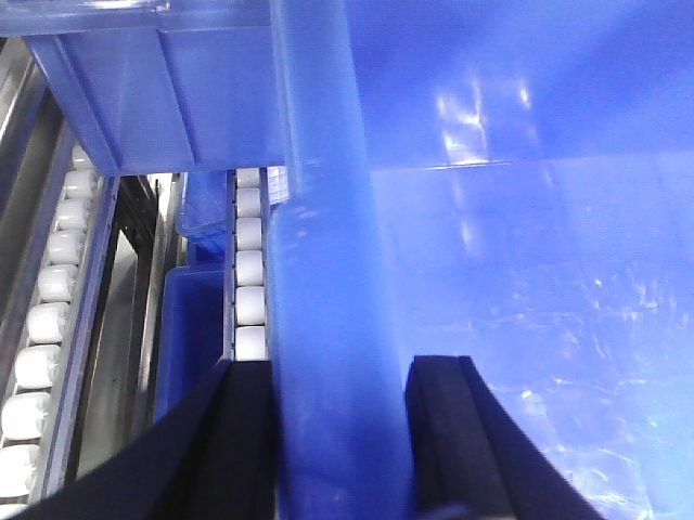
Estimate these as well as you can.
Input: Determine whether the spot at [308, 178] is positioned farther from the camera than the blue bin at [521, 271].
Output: nope
